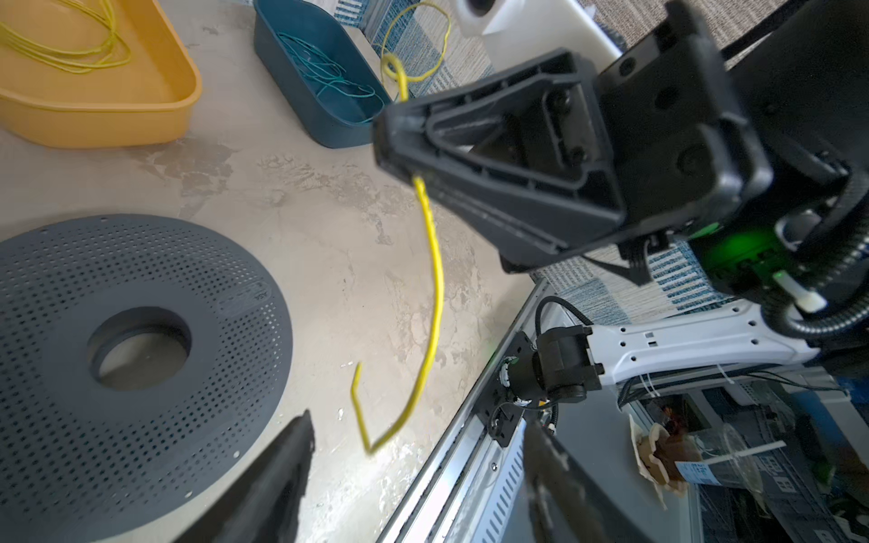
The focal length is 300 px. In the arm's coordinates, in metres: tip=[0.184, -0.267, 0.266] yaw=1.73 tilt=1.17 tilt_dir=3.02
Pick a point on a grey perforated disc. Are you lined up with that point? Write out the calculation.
Grey perforated disc: pixel (107, 455)
Spot straight below the gripper: (251, 477)
Gap right in the picture ≈ -0.093 m
Gap up in the picture ≈ 0.006 m
Picture right, in the arm's axes = (cos(yaw), sin(yaw)) = (cos(1.73), sin(1.73)) = (-0.159, 0.987)
Picture up, in the arm's axes = (-sin(yaw), cos(yaw)) = (-0.987, -0.159)
Move = gap right · picture right + gap up · picture up = -0.093 · (-0.159, 0.987) + 0.006 · (-0.987, -0.159) = (0.009, -0.093) m
New position = tip + move = (0.184, -0.267) + (0.009, -0.093) = (0.193, -0.360) m
Length of the move = √(0.009² + (-0.093)²) = 0.093 m
Lined up (within 0.02 m)? 0.093 ≥ 0.02, so no
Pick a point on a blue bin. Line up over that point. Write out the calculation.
Blue bin: pixel (327, 114)
Spot straight below the gripper: (251, 477)
Gap right in the picture ≈ -0.027 m (measured parallel to the ground, though from here the point appears right of the landing spot)
Gap up in the picture ≈ 0.402 m
Picture right, in the arm's axes = (cos(yaw), sin(yaw)) = (cos(1.73), sin(1.73)) = (-0.159, 0.987)
Picture up, in the arm's axes = (-sin(yaw), cos(yaw)) = (-0.987, -0.159)
Move = gap right · picture right + gap up · picture up = -0.027 · (-0.159, 0.987) + 0.402 · (-0.987, -0.159) = (-0.392, -0.091) m
New position = tip + move = (0.184, -0.267) + (-0.392, -0.091) = (-0.208, -0.358) m
Length of the move = √((-0.392)² + (-0.091)²) = 0.402 m
Lined up before moving (within 0.02 m)? 0.402 ≥ 0.02, so no
